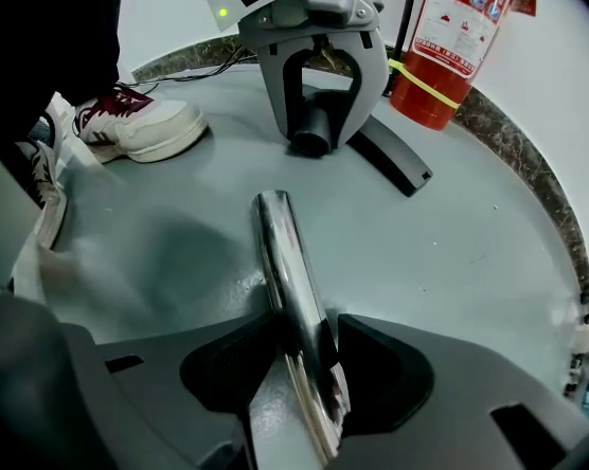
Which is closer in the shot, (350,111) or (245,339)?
(245,339)

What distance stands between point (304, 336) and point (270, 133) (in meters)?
0.219

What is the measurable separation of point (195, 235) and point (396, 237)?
0.615ft

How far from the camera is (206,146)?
182 mm

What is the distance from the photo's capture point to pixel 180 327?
108mm

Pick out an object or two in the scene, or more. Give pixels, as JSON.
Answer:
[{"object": "fire extinguisher", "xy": [464, 38]}]

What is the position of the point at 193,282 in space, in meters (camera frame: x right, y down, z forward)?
(-0.086, 0.040, 0.122)

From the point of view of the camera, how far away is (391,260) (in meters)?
0.125

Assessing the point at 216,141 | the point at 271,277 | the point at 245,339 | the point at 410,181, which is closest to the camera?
the point at 245,339

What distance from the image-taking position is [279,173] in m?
0.160

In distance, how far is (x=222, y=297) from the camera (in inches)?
4.64

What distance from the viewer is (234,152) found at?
17.4cm

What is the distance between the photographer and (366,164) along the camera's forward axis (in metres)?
0.165

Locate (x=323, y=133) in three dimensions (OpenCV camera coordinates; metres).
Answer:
(0.027, -0.099, 0.139)

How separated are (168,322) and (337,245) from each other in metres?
0.161

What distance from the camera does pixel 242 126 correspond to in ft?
0.638

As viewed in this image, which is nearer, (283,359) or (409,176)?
(283,359)

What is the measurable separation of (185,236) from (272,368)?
0.135 metres
